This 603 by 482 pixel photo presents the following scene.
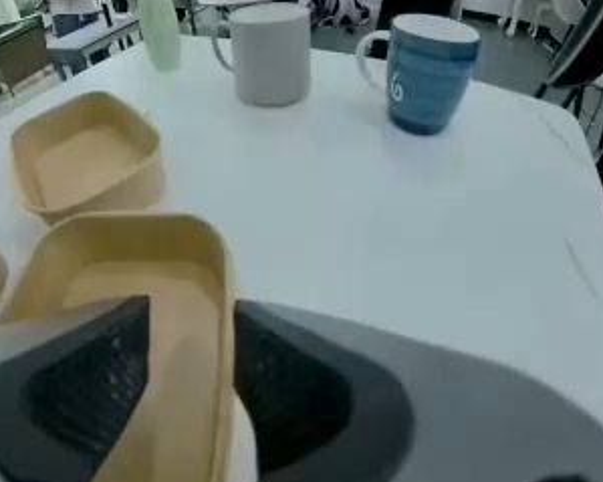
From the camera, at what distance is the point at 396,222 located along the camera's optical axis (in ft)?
0.722

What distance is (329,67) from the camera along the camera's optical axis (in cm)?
35.7

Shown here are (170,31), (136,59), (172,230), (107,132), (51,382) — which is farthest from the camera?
(136,59)

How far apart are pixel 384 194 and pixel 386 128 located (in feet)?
0.289

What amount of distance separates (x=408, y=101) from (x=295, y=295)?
0.614 feet

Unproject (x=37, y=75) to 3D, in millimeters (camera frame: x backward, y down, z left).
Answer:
(-2422, -1959, 3212)

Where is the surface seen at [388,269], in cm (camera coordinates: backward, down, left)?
(-19.9, 1.8, -5.3)

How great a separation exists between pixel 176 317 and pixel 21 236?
157 millimetres

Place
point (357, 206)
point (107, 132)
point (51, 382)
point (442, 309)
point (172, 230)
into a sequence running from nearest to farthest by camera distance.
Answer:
point (51, 382) < point (172, 230) < point (442, 309) < point (357, 206) < point (107, 132)

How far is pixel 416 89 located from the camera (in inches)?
9.40

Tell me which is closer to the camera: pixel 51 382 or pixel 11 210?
pixel 51 382

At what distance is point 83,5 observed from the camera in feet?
4.405

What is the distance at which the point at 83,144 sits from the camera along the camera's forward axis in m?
0.244

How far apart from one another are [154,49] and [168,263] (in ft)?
1.130

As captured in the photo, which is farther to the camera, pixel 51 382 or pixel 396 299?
pixel 396 299

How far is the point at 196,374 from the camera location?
14.8 centimetres

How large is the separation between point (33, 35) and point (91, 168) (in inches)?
163.54

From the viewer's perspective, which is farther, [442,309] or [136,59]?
[136,59]

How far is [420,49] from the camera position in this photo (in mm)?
213

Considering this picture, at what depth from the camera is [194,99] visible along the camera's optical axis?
30.8 centimetres

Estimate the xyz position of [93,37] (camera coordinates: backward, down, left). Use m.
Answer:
(-1.342, -1.296, 1.284)

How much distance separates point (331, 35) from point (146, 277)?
287.6 centimetres

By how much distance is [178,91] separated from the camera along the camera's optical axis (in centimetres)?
31.9
